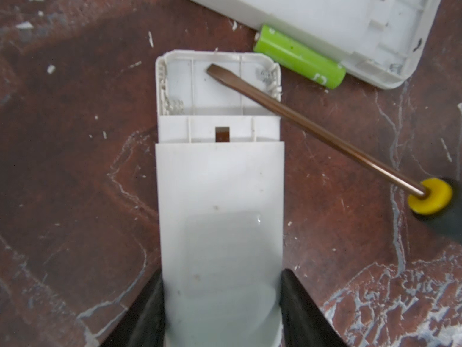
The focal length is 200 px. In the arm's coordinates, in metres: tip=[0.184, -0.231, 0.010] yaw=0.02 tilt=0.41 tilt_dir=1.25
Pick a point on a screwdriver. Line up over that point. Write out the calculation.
Screwdriver: at (454, 209)
Where the gripper would land: (224, 283)
Error right in the picture ≈ 0.077 m
Error up in the picture ≈ 0.038 m
Picture right, in the arm's axes = (cos(yaw), sin(yaw)) = (cos(0.02), sin(0.02)) = (1.000, 0.020)
Picture up, in the arm's axes = (-sin(yaw), cos(yaw)) = (-0.020, 1.000)
Move = error right × picture right + error up × picture up = 0.077 × (1.000, 0.020) + 0.038 × (-0.020, 1.000) = (0.076, 0.040) m
New position = tip + move = (0.184, -0.231) + (0.076, 0.040) = (0.260, -0.191) m
Length of the move = √(0.076² + 0.040²) = 0.086 m
Lined up already (within 0.02 m)? 0.086 ≥ 0.02, so no
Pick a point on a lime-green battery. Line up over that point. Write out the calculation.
Lime-green battery: at (285, 51)
Where the gripper would land: (224, 283)
Error right in the picture ≈ 0.026 m
Error up in the picture ≈ 0.098 m
Picture right, in the arm's axes = (cos(yaw), sin(yaw)) = (cos(0.02), sin(0.02)) = (1.000, 0.020)
Picture up, in the arm's axes = (-sin(yaw), cos(yaw)) = (-0.020, 1.000)
Move = error right × picture right + error up × picture up = 0.026 × (1.000, 0.020) + 0.098 × (-0.020, 1.000) = (0.024, 0.099) m
New position = tip + move = (0.184, -0.231) + (0.024, 0.099) = (0.208, -0.132) m
Length of the move = √(0.024² + 0.099²) = 0.102 m
Lined up already (within 0.02 m)? 0.102 ≥ 0.02, so no
